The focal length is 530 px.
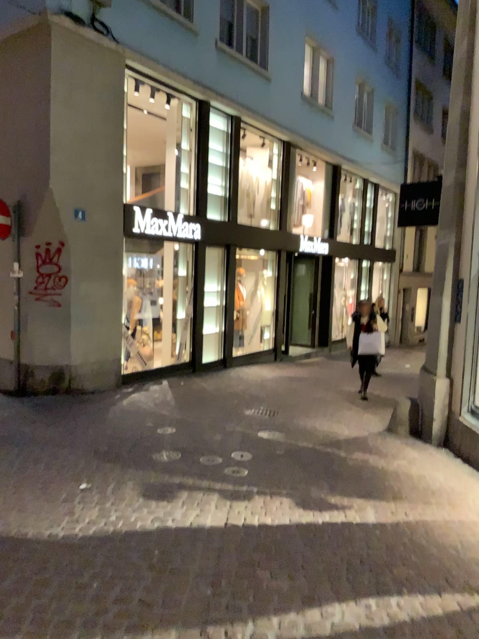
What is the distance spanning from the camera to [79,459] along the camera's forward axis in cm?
455

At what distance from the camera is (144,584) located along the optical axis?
2.65 m

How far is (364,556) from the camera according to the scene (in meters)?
3.03

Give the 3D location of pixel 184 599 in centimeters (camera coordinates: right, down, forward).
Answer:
(-26, 136, 253)

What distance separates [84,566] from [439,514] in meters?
2.35

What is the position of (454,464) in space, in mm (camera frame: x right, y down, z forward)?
(1970, 1387, 4859)

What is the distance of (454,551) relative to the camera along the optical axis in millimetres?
3121

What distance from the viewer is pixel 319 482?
425 centimetres

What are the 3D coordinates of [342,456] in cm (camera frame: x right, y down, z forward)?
(96, 134, 494)

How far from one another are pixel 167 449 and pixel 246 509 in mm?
1497

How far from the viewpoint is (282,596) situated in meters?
2.59

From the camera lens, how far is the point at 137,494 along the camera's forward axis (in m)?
3.86

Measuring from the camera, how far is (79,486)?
3941mm

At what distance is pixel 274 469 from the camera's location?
4.53 meters
